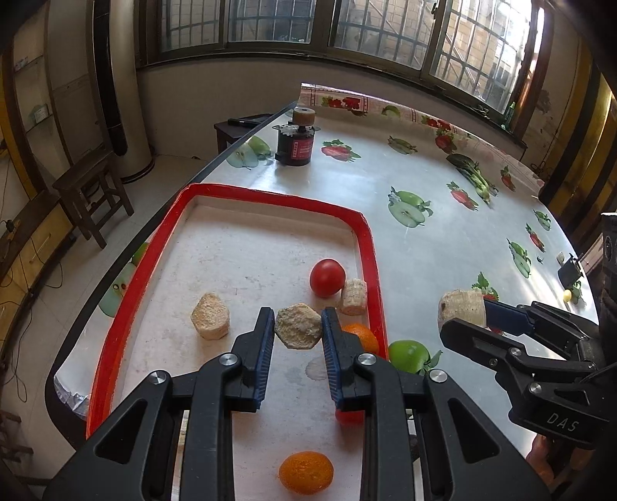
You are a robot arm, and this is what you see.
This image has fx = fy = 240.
1. please estimate depth for pixel [482, 131]
95.0 cm
2. How far does pixel [482, 131] sit from pixel [246, 100]?
149.4 cm
3. which is nearer, pixel [246, 100] or pixel [384, 261]
Pixel [384, 261]
4. How far is pixel [277, 78] from me, looking through this camera?
114.0 cm
5. From the camera's point of view, how much farther is pixel [424, 121] than pixel [133, 257]?
25.6 cm
6. depth of pixel [380, 298]
19.5 cm
